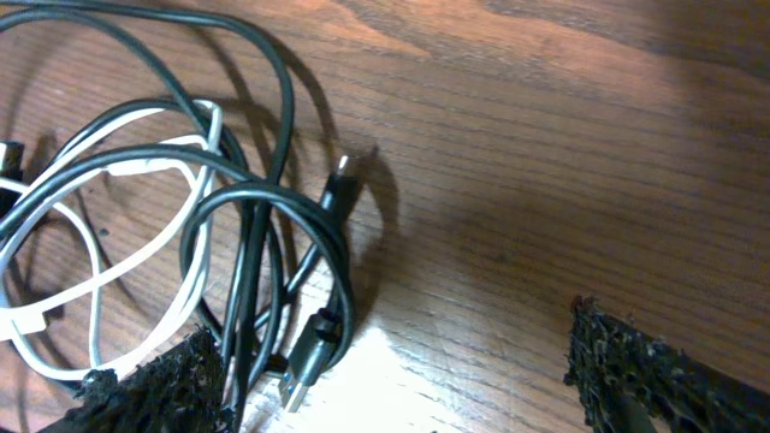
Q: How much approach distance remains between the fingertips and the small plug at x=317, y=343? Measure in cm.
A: about 2.2 cm
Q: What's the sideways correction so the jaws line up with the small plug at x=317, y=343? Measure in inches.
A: left by 0.8 in
